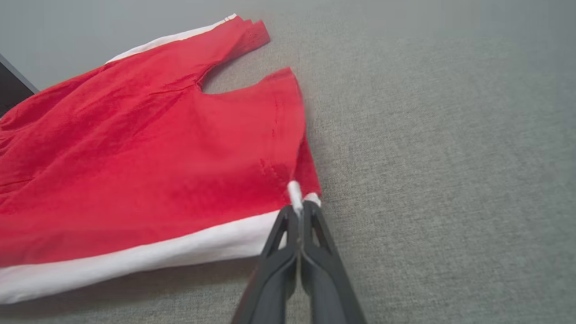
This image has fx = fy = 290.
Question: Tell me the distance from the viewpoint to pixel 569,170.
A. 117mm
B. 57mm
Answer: A

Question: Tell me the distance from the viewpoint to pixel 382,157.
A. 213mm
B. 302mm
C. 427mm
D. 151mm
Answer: D

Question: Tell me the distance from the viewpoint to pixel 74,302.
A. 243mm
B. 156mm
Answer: B

